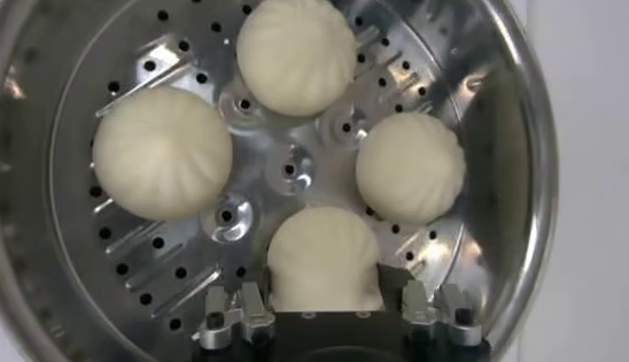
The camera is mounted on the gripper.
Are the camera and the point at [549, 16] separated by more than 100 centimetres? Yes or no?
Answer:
no
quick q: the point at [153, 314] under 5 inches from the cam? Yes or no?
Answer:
no
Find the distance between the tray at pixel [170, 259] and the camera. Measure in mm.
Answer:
~226 millimetres
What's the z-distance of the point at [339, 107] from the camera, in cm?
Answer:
~26.6 centimetres
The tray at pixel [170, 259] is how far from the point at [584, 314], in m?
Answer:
~0.505 metres
